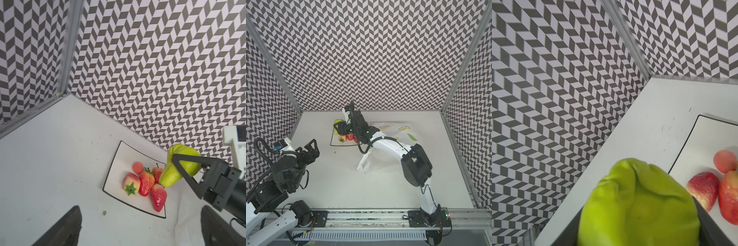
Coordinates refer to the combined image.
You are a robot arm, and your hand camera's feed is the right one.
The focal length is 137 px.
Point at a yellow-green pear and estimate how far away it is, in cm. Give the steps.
Position in the image: (638, 204)
Edge pixels: (586, 202), (693, 202)
Span in the image = 693 - 586 = 107 px
Physical span ≈ 5.5 cm
Depth = focal length * physical span / span in the image = 137 * 5.5 / 107 = 7.0 cm
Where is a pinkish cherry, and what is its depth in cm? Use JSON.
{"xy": [725, 160], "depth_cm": 26.0}
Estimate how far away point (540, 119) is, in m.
0.43
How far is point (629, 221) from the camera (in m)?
0.06
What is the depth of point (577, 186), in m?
0.46
